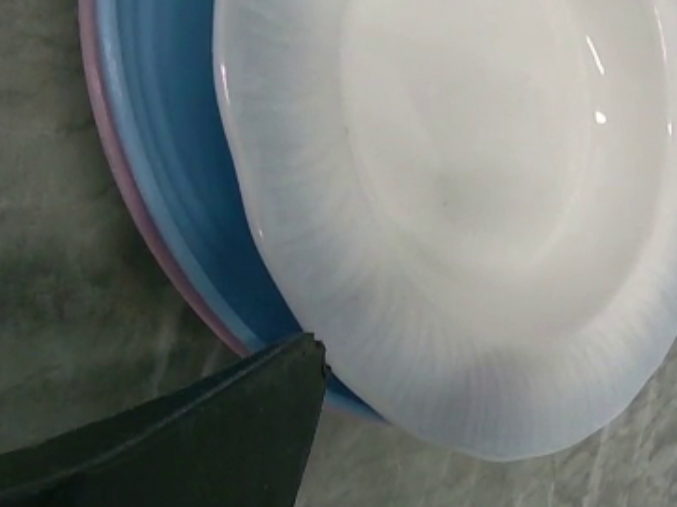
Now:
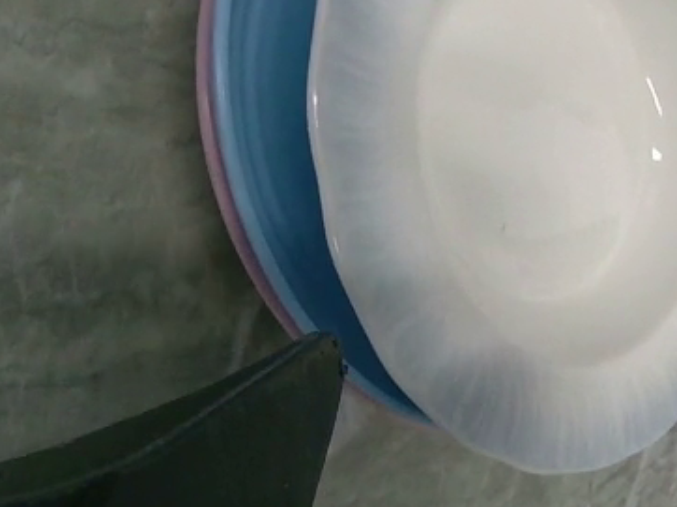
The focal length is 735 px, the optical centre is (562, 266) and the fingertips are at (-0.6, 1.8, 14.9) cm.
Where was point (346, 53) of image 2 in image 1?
[256, 16]
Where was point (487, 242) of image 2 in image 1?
[428, 220]
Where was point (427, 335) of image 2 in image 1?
[372, 327]
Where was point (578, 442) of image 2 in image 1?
[541, 425]
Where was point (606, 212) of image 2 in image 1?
[552, 182]
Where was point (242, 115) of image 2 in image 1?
[140, 92]
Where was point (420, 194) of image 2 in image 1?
[353, 171]
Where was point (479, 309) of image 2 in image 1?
[425, 294]
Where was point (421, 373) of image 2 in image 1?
[370, 369]
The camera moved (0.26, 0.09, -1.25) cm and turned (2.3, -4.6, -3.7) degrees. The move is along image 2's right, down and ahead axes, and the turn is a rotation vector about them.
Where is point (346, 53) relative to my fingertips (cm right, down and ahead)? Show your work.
In image 1: (256, 16)
Lens distortion: small
Corrected for the turn = (256, 16) rotated by (-2.3, 4.6, 3.7) degrees = (341, 39)
Parallax in y = 39 − 53 = -14 px
Pixels from centre = 39 − 266 = -227 px
Depth = (focal length × move down − pixels from centre × move ahead) ÷ parallax = (735 × 0.09 − (-227) × (-1.25)) ÷ (-14) = (66.15 − 283.75) ÷ (-14) = -217.6 ÷ (-14) = 15.5 cm
Right of the camera = (x − centre x) × depth ÷ focal length = (346 − 562) × 15.5 ÷ 735 = -4.6 cm
Down from the camera = (y − centre y) × depth ÷ focal length = (53 − 266) × 15.5 ÷ 735 = -4.5 cm
Offset = (right, down, depth) − fingertips = (-4.6, -4.5, 15.5) − (-0.6, 1.8, 14.9) = (-4.0, -6.3, 0.6) cm
Between the fingers? no
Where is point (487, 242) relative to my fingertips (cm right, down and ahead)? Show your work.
In image 1: (428, 220)
Lens distortion: small
Corrected for the turn = (428, 220) rotated by (-2.3, 4.6, 3.7) degrees = (491, 243)
Parallax in x = 491 − 487 = 4 px, too small to triangulate
Depth by eye ≈ 23.1 cm
Right of the camera = (x − centre x) × depth ÷ focal length = (487 − 562) × 23.1 ÷ 735 = -2.4 cm
Down from the camera = (y − centre y) × depth ÷ focal length = (242 − 266) × 23.1 ÷ 735 = -0.8 cm
Offset = (right, down, depth) − fingertips = (-2.4, -0.8, 23.1) − (-0.6, 1.8, 14.9) = (-1.8, -2.6, 8.2) cm
Between the fingers? no
